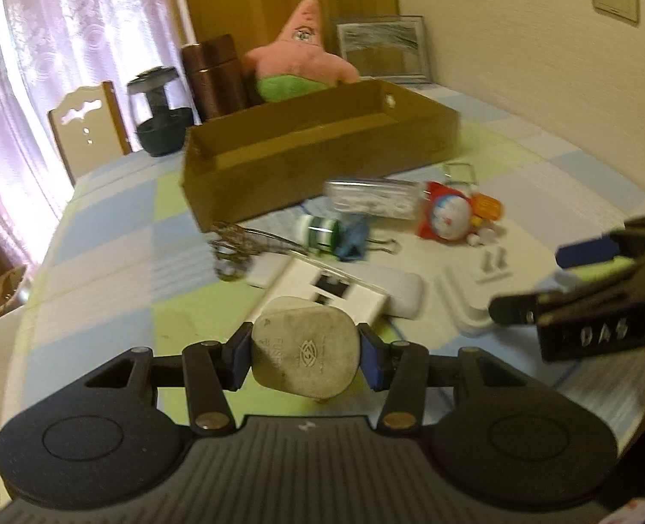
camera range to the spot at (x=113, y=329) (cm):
24.6
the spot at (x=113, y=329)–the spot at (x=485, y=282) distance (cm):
31.4
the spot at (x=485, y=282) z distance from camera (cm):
20.3
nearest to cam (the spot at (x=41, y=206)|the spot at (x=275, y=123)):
spot at (x=275, y=123)
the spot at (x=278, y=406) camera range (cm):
19.0
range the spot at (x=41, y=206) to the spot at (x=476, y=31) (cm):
186.0
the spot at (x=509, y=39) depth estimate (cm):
40.8
